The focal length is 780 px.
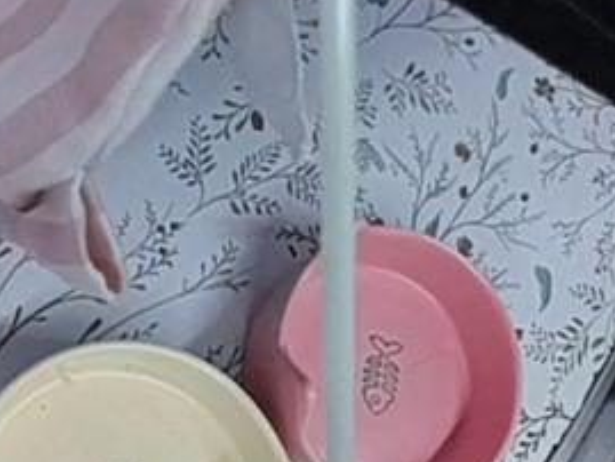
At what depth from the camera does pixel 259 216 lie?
14.27 inches

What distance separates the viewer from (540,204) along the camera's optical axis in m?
0.455

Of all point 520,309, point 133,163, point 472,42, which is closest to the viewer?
point 133,163

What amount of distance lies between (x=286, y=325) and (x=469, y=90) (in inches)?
8.15

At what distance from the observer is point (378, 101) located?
41.8 centimetres

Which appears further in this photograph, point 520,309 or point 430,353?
point 520,309

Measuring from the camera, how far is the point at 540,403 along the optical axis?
0.407m

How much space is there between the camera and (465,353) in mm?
377

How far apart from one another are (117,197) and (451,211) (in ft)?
0.599

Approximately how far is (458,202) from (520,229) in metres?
0.046

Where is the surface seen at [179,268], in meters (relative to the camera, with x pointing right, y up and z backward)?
(-0.055, -0.017, -0.336)

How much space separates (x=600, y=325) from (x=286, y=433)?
9.40 inches

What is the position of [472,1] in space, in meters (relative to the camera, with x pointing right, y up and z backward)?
(0.019, 0.027, -0.087)

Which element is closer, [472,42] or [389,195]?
[389,195]

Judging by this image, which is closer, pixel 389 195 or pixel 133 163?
pixel 133 163

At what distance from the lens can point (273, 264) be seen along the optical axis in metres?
0.359

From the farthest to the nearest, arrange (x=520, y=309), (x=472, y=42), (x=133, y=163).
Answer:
(x=472, y=42)
(x=520, y=309)
(x=133, y=163)

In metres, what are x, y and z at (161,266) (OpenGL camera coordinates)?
(-0.063, -0.016, -0.332)

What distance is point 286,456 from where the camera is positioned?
291mm

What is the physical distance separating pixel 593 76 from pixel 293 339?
248 millimetres

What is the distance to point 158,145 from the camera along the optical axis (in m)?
0.349

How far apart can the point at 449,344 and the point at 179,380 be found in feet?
0.467

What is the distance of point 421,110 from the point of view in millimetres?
431
